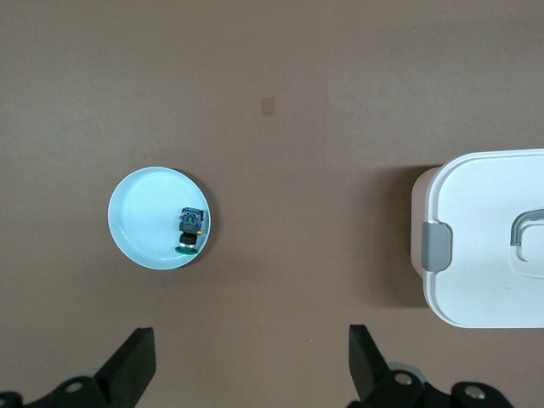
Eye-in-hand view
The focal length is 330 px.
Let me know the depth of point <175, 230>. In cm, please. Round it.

60 centimetres

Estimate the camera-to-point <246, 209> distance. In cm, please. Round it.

59 centimetres

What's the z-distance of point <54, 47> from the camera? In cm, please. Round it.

57 centimetres

